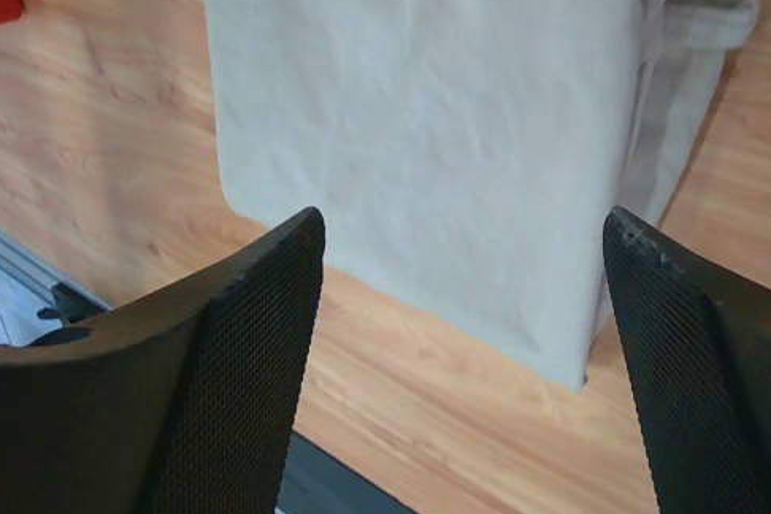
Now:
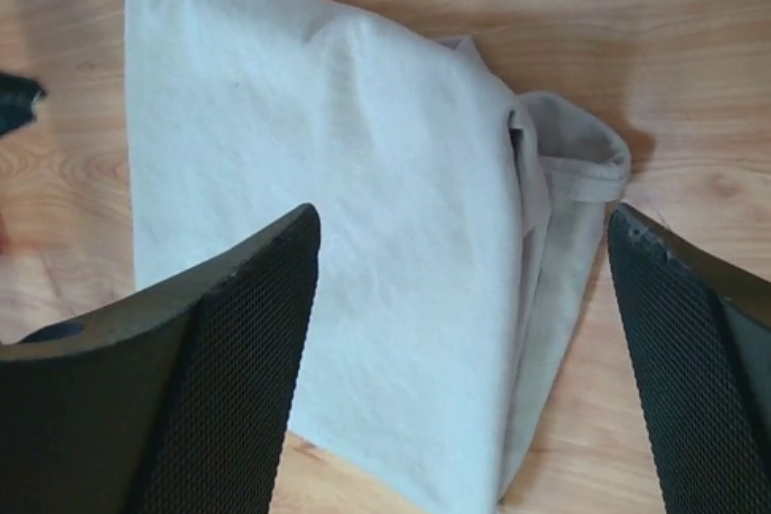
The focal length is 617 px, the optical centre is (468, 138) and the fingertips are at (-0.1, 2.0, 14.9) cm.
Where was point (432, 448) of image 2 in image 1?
[529, 295]
